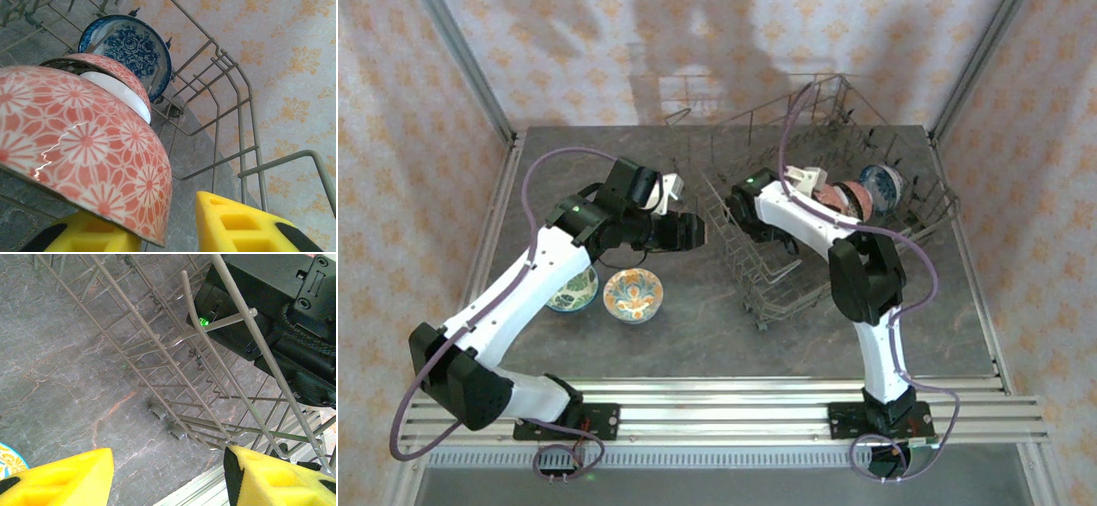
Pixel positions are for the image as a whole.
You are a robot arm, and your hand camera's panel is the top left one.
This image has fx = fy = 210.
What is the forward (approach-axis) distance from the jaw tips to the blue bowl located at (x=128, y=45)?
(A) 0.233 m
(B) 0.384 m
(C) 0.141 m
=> A
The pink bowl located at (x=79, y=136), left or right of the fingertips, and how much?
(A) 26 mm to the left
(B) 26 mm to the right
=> A
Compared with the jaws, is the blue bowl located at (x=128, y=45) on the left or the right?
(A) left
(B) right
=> A
